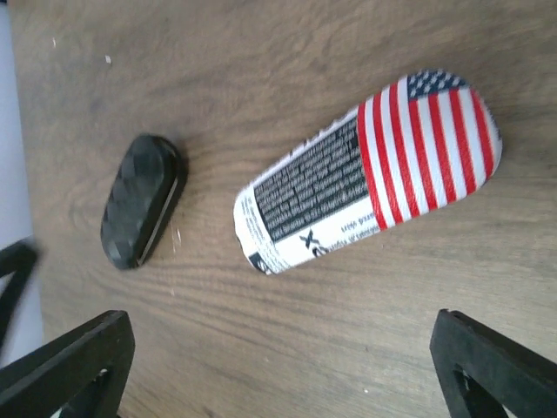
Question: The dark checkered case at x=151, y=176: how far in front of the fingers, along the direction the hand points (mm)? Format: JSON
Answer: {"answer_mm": 208}

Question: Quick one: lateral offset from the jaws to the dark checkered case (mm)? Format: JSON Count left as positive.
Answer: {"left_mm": 114}

